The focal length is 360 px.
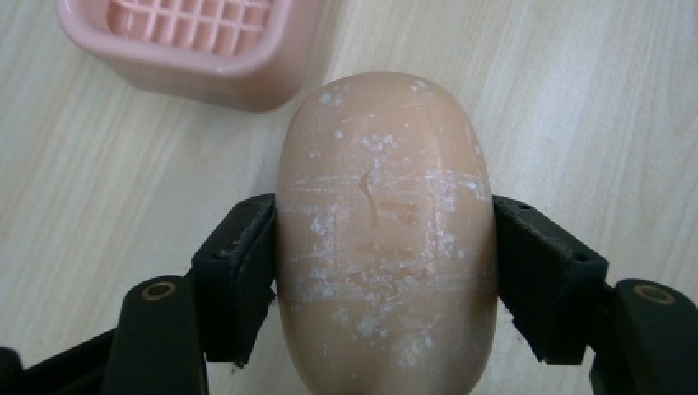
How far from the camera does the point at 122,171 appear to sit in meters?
0.152

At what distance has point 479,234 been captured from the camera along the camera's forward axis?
0.081 meters

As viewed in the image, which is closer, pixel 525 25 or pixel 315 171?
pixel 315 171

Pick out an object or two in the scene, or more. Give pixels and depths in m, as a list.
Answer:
- dish [190,41]: 0.131 m

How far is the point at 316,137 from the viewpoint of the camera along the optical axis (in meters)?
0.085

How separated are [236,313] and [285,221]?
0.96 inches

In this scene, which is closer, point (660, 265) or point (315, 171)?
point (315, 171)

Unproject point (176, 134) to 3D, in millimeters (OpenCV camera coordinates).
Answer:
(-74, -27, 153)

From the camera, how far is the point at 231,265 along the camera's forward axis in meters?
0.066

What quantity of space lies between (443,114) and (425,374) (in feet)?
0.190

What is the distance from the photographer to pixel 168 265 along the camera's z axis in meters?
0.148

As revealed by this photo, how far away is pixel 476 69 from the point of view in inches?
5.87

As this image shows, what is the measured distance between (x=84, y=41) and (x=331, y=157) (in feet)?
0.354

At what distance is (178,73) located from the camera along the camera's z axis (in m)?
0.126

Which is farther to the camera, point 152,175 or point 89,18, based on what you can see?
point 152,175

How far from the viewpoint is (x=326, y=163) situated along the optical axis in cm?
8.1

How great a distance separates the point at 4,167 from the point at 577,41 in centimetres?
25.2

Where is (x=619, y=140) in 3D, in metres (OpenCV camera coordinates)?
(0.110, -0.023, 0.144)
